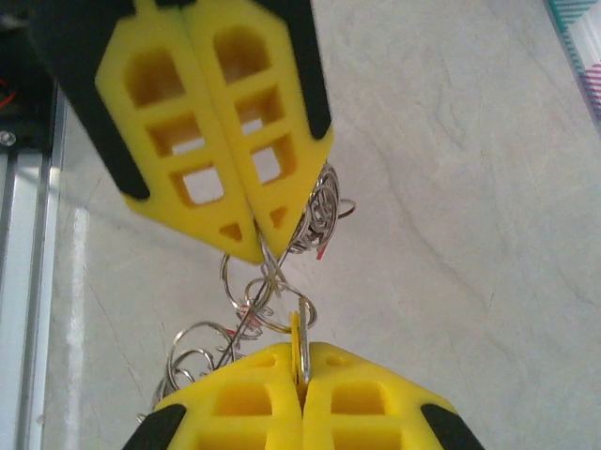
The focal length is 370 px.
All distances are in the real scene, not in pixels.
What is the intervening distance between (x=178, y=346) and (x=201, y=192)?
0.153 metres

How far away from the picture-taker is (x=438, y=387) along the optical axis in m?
0.371

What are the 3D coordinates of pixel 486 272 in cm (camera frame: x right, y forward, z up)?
(22.1, 42.5, -5.3)

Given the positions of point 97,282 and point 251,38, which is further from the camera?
point 97,282

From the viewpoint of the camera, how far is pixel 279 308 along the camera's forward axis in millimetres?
363

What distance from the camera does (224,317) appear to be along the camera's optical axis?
35.0 cm

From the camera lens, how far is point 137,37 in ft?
0.221

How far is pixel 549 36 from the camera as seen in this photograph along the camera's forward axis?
589 millimetres

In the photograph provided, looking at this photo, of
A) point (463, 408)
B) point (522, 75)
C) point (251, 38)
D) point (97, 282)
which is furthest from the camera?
point (522, 75)

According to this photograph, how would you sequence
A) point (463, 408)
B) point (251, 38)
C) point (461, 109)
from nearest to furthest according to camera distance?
point (251, 38) < point (463, 408) < point (461, 109)

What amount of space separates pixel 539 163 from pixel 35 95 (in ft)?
1.998

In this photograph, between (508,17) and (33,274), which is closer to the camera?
(33,274)

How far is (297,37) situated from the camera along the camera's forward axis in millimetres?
76

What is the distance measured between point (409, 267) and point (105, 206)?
0.322 meters

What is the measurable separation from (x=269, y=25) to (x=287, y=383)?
0.231 feet

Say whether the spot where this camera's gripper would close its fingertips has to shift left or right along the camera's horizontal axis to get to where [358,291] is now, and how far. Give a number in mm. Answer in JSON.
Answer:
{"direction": "right", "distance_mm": 63}

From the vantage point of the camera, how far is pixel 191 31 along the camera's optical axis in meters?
0.070

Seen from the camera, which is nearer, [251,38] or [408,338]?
[251,38]

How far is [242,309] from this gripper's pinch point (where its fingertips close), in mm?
261

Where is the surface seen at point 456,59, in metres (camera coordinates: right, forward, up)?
(0.231, 0.527, 0.241)

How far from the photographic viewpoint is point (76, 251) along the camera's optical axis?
34.1 centimetres

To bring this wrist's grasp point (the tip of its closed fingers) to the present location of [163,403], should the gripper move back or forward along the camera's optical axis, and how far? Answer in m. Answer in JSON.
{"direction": "back", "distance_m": 0.028}

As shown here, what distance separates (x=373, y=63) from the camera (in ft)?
1.612

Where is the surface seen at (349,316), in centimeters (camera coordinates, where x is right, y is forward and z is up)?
(5.5, 37.5, -9.2)

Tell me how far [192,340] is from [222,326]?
2.9 cm

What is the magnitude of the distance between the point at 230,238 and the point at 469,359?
1.255ft

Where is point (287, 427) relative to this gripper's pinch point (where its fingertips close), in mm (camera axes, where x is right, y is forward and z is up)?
(-3, -35, 4)
